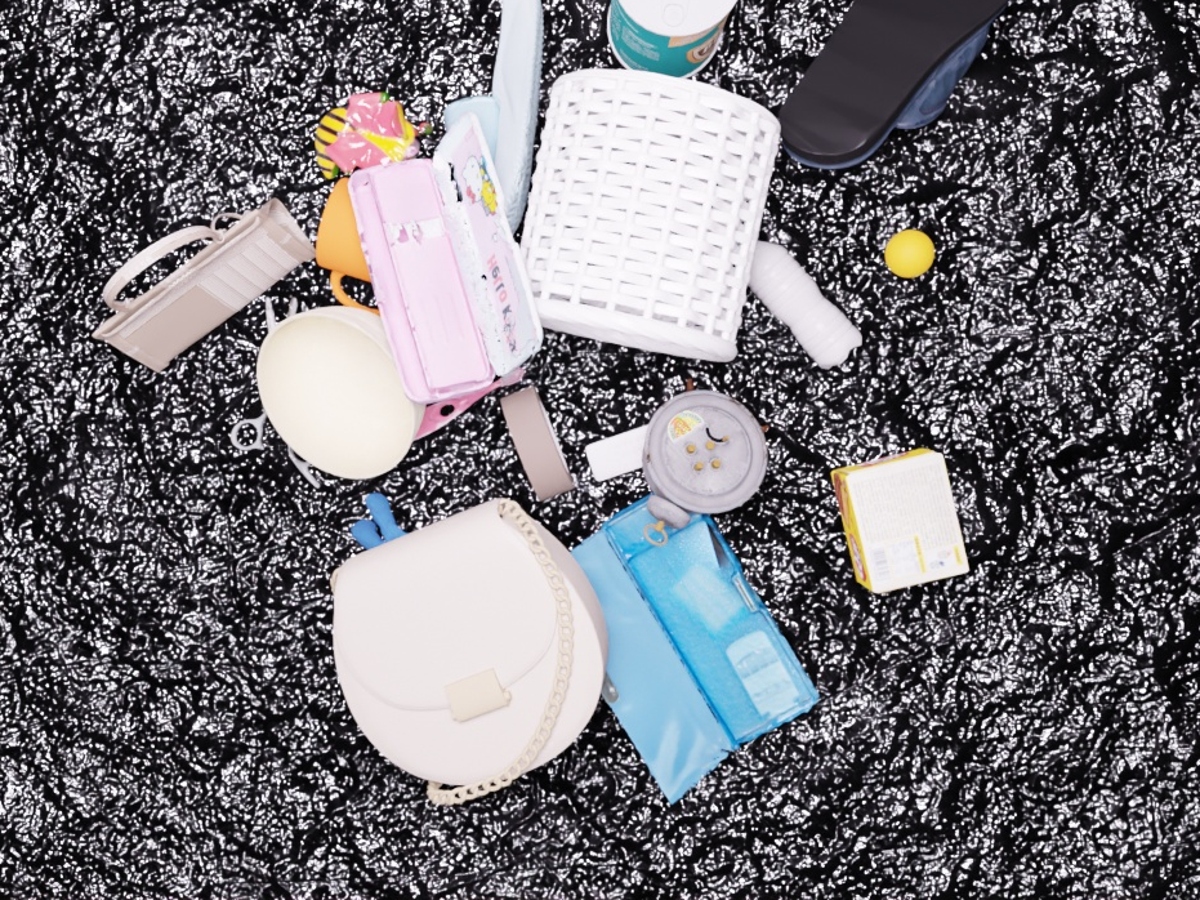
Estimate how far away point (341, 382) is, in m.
0.963
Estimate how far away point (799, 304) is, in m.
0.987
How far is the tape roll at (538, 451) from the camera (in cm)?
100.0
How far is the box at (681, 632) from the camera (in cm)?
102.5
